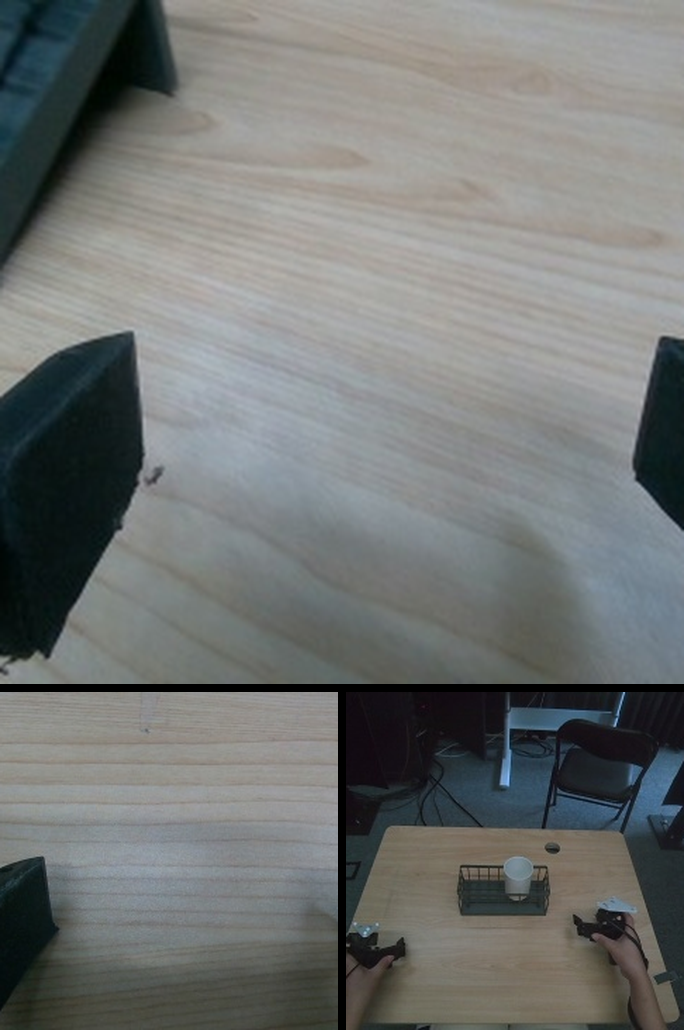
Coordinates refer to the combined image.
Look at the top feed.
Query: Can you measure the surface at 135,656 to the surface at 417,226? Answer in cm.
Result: ~11.9 cm
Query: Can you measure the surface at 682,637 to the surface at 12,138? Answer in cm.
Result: ~17.6 cm
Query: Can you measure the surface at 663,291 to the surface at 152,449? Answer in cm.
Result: ~12.6 cm
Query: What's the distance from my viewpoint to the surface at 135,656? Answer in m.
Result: I'd say 0.105 m.
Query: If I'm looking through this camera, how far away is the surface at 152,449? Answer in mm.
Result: 128 mm from the camera.
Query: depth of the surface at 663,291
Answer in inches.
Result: I'd estimate 6.1 in.
